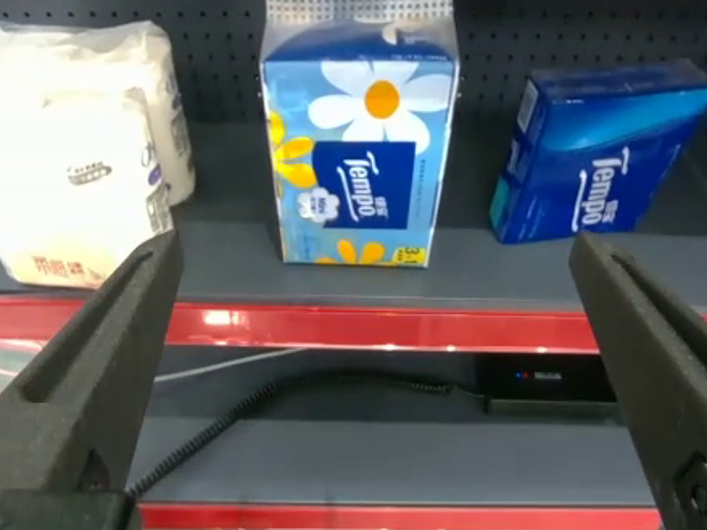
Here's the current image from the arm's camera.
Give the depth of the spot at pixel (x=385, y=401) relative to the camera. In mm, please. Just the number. 818
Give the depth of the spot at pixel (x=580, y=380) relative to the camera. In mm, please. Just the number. 826
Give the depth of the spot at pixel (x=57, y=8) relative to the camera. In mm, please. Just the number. 558
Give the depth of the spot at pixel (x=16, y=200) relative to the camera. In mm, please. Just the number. 403
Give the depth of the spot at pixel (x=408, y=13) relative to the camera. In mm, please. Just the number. 374
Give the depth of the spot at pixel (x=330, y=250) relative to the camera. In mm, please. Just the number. 473
